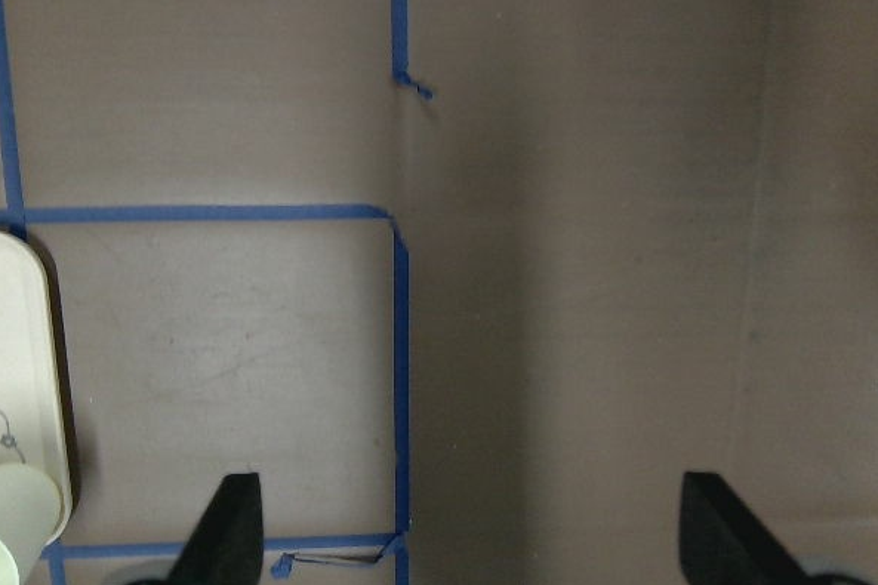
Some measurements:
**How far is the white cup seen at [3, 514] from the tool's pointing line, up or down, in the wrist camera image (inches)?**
down: 5.0 inches

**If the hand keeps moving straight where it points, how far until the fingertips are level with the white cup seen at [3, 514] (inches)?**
8.7 inches

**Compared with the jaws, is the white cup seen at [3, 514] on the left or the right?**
left

